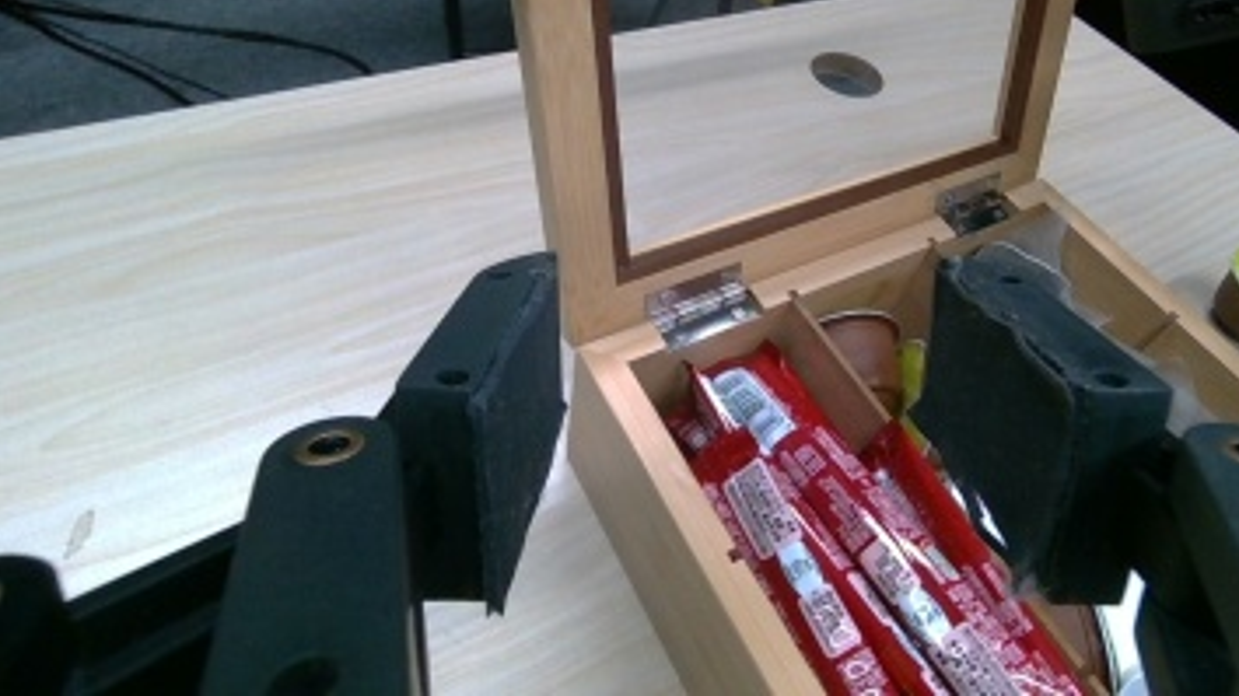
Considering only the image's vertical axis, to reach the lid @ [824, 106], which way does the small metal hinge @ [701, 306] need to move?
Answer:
up
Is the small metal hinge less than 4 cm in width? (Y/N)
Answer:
Y
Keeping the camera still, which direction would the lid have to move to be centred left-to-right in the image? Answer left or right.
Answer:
left
